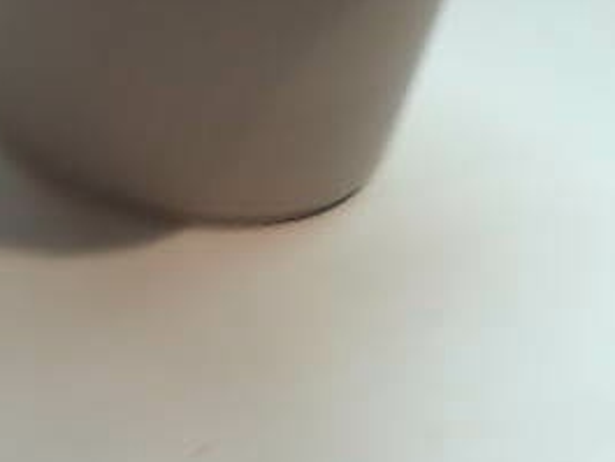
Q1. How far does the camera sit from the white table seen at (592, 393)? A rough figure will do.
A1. 41 cm.

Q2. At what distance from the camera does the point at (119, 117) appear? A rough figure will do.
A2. It's roughly 41 cm from the lens.

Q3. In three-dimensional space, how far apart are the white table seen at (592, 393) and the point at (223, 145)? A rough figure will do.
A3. approx 18 cm

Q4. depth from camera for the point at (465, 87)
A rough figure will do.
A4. Looks like 59 cm.

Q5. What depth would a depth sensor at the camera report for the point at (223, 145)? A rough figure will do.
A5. About 42 cm from the camera.

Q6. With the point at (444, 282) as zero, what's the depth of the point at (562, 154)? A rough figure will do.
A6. Roughly 10 cm farther from the camera.

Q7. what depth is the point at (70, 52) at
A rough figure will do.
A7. About 40 cm.

